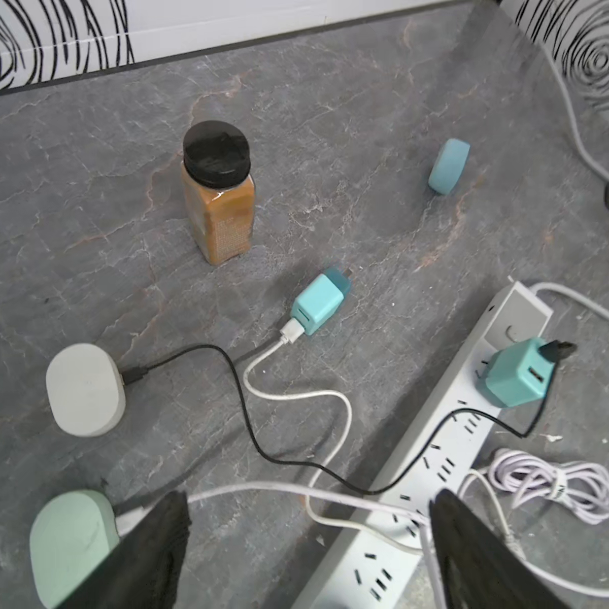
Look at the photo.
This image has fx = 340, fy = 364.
(1) To set a sponge in the opposite half of the image from the pale green case at column 71, row 543, should the robot put it in the right or left half?
Solution: Right
(2) Pushing the teal adapter from its right side in the image, would it travel toward the edge or the middle of the photo?
Solution: The middle
